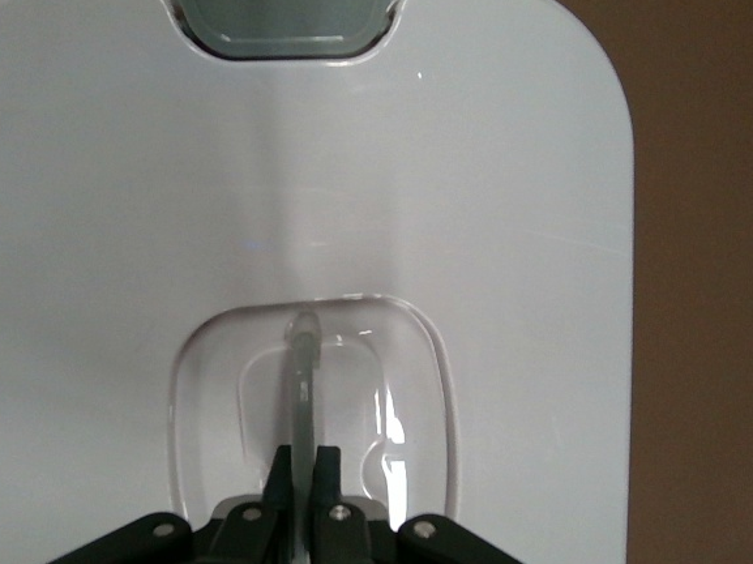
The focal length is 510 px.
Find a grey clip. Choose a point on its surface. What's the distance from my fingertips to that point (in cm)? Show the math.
Where the fingertips would meet: at (307, 494), depth: about 16.4 cm
Grey clip: at (283, 16), depth: about 18.0 cm
Forward = object depth - fingertip depth = 18.0 - 16.4 = 1.6 cm
Right of the fingertips: about -1.0 cm
Down from the fingertips: about -16.5 cm
Straight-line distance = sqrt(forward^2 + right^2 + down^2) = sqrt(1.6^2 + (-1.0)^2 + (-16.5)^2) = 16.6 cm
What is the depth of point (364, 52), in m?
0.179
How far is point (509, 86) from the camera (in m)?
0.176
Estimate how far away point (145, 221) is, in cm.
15.3
